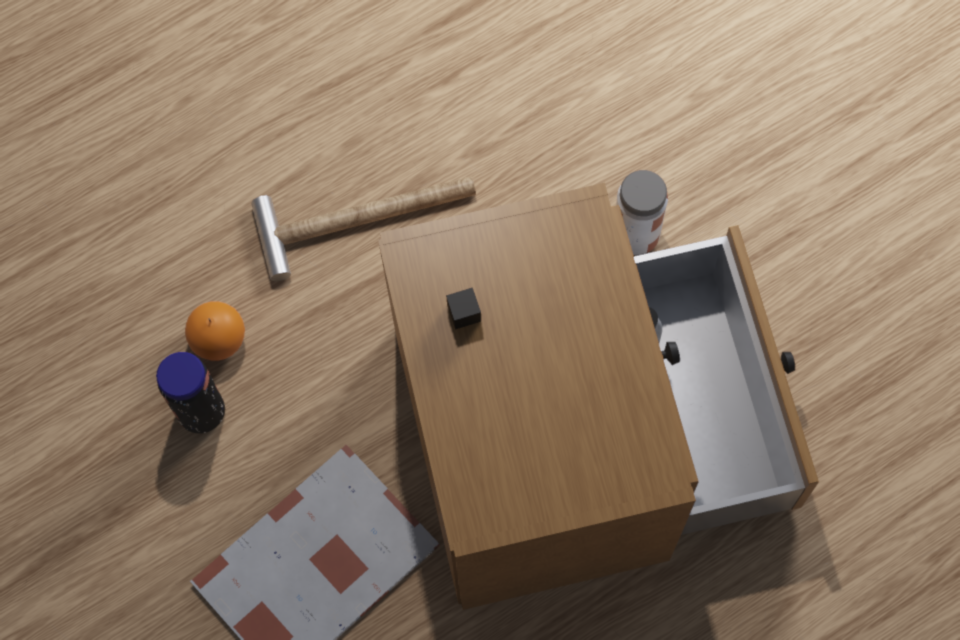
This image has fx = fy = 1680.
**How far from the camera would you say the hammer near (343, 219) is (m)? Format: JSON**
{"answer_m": 2.16}

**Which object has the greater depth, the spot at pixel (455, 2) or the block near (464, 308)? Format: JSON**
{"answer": "spot at pixel (455, 2)"}

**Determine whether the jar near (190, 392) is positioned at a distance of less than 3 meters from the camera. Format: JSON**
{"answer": true}

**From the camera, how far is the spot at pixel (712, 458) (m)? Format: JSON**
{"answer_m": 2.05}

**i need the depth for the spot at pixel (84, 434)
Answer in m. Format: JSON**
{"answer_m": 2.09}

